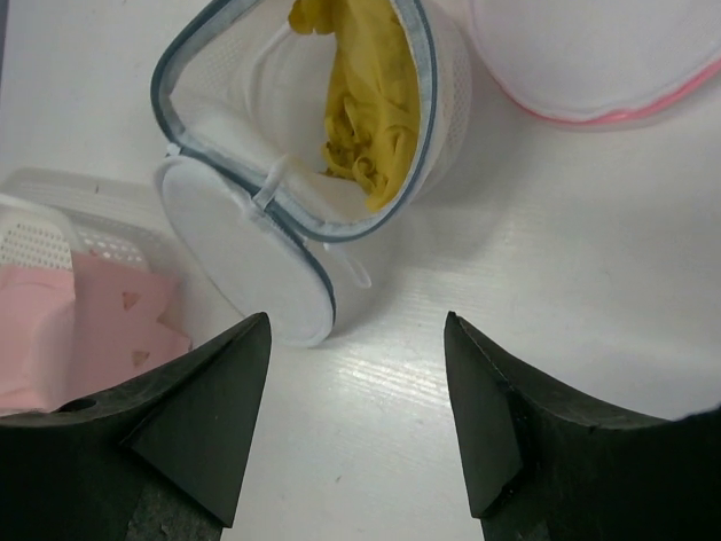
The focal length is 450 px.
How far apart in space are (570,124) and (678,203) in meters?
0.076

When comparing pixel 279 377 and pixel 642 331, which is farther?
pixel 279 377

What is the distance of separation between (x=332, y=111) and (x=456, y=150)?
0.093 meters

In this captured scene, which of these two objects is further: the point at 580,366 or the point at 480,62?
the point at 480,62

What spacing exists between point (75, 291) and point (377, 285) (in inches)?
9.19

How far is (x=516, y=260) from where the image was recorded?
283mm

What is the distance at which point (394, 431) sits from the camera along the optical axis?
0.320 metres

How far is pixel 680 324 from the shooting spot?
24.2 cm

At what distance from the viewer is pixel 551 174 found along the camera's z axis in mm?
274

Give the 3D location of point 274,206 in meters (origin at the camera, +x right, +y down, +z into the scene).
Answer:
(-0.047, -0.035, 0.247)

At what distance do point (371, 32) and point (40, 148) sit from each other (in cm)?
50.0

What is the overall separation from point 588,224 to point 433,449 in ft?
0.586

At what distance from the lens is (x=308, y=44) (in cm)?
35.8

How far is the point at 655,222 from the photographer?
248mm

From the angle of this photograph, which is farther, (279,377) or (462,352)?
(279,377)

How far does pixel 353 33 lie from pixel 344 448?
27.9 centimetres

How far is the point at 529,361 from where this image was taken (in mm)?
279

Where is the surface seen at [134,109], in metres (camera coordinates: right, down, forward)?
(-0.229, -0.163, 0.457)

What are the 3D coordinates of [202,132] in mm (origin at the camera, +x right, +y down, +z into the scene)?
(-99, -86, 282)

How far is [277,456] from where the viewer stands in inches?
14.49

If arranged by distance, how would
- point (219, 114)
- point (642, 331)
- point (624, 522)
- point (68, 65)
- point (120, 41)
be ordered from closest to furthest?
point (624, 522)
point (642, 331)
point (219, 114)
point (120, 41)
point (68, 65)

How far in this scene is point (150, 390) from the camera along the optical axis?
8.5 cm

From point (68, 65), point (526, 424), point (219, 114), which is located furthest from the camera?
point (68, 65)
